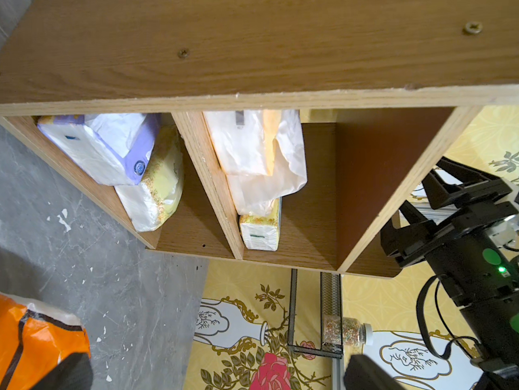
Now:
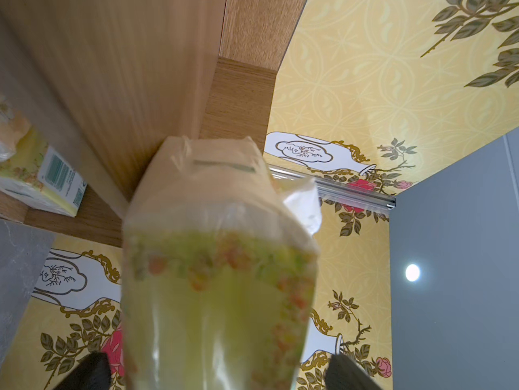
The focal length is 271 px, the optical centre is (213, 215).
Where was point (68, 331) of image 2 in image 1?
[221, 367]
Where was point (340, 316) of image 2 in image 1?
hidden
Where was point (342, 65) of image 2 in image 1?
hidden
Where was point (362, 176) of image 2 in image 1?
hidden
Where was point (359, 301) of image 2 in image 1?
hidden
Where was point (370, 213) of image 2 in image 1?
hidden
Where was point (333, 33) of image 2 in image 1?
hidden
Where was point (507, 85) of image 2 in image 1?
out of view
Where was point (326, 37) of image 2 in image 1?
hidden
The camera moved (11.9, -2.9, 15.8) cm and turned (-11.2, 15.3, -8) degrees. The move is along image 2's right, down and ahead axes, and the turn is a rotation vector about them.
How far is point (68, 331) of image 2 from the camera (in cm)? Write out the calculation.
Same point in image 1: (221, 367)
Lens distortion: small, but non-square pixels can throw off triangulation
Depth by eye ≈ 67.4 cm
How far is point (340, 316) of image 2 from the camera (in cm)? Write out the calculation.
Same point in image 1: hidden, so can't triangulate
Depth by eye ≈ 76.7 cm
